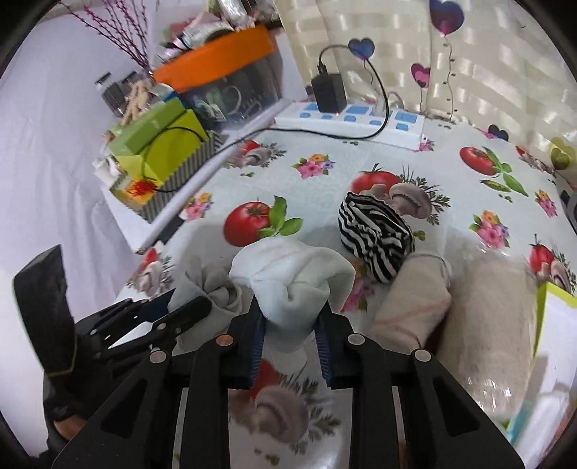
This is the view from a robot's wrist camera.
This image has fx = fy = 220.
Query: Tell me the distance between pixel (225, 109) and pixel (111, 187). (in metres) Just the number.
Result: 0.410
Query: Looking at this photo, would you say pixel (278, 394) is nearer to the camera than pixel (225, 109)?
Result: Yep.
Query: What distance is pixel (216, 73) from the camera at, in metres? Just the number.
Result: 0.309
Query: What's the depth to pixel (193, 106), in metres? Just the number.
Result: 0.420
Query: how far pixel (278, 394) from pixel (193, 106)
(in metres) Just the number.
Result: 0.562
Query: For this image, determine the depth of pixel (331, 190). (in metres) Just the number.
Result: 0.260
